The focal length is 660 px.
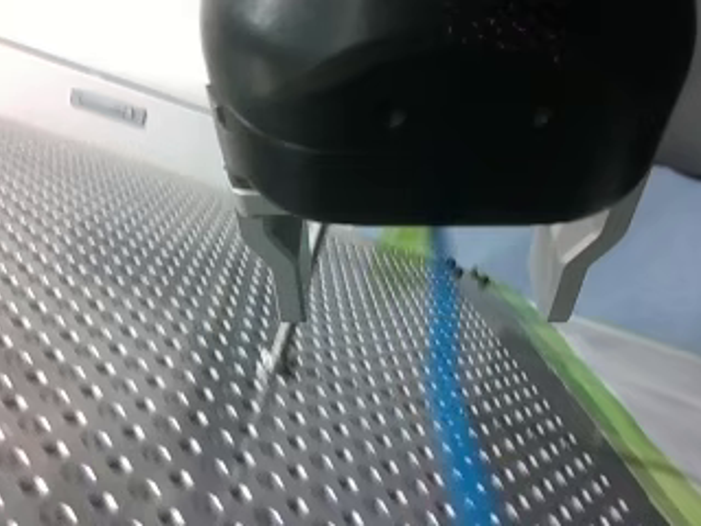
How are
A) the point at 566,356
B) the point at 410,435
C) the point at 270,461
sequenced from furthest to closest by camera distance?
1. the point at 566,356
2. the point at 410,435
3. the point at 270,461

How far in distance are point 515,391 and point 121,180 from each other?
14.94 inches

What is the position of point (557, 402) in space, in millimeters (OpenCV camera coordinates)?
(132, 89, 418)

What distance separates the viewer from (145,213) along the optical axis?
51.2 cm

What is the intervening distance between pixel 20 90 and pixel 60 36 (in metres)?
0.198

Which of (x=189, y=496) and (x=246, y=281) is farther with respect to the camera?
(x=246, y=281)

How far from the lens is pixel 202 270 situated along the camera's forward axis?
1.410 feet

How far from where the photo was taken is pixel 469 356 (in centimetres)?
44.6

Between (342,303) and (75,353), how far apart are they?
0.717ft

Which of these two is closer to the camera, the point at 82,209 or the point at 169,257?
the point at 169,257

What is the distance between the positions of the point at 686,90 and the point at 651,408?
90.3 centimetres

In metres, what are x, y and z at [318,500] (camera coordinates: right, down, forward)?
(-0.011, 0.084, 0.235)

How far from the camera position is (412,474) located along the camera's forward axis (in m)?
0.273

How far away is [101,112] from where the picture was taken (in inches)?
43.18

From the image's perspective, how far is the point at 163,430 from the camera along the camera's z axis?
0.245 metres

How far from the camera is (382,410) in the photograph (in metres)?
0.321

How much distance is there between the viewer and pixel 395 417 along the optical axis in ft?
1.061
